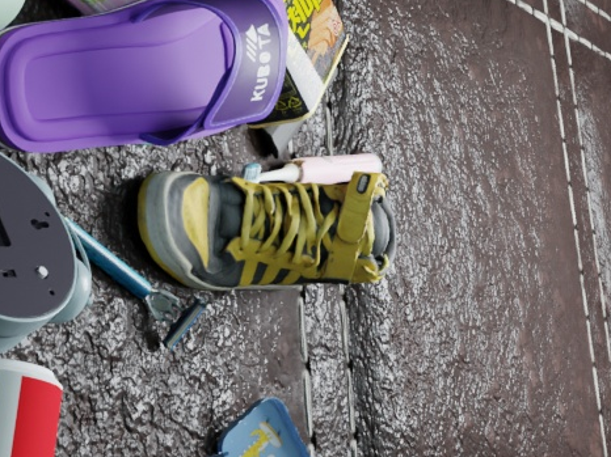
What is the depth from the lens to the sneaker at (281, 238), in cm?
90.1
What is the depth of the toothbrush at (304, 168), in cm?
103.9
